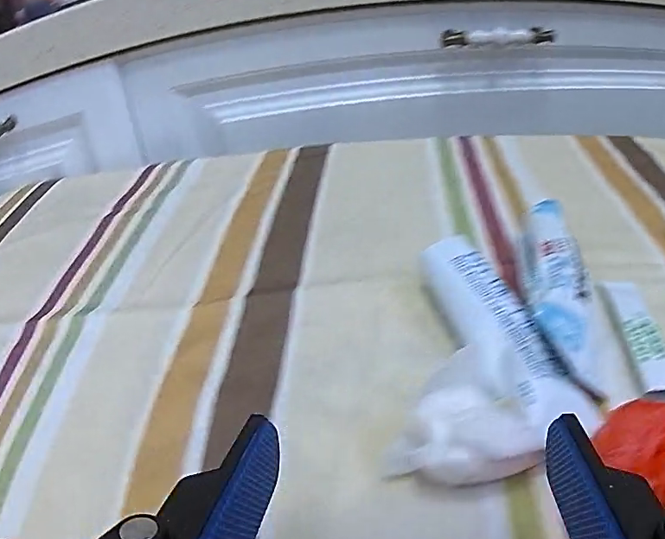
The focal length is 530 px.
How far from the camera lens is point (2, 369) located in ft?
0.957

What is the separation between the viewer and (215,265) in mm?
347

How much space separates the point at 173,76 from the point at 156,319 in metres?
0.319

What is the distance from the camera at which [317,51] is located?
50.9 centimetres

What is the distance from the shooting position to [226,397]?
0.819ft

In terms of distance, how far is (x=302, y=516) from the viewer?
0.191 meters

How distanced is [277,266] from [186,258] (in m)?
0.071

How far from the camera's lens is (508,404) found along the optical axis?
0.198 meters

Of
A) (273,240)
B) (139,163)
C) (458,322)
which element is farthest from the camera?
(139,163)

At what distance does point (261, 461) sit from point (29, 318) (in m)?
0.300

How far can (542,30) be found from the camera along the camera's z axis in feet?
1.570

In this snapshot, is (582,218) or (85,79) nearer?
(582,218)

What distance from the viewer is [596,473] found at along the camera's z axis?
0.271 ft

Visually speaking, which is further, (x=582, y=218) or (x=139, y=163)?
(x=139, y=163)

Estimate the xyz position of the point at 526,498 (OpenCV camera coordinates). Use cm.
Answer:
(7.2, 8.8, 18.0)

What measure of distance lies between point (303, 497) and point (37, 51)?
0.524m

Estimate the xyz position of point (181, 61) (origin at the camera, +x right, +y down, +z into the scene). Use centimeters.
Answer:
(-16.2, -21.3, 51.0)

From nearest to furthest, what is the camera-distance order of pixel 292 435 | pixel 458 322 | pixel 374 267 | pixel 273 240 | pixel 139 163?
pixel 292 435 → pixel 458 322 → pixel 374 267 → pixel 273 240 → pixel 139 163

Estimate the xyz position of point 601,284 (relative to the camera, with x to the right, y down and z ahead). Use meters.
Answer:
(0.147, 0.007, 0.268)

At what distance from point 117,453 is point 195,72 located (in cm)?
41.0

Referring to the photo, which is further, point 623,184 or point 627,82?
point 627,82

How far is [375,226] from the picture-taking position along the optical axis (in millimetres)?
358

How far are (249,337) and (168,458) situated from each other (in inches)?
3.25
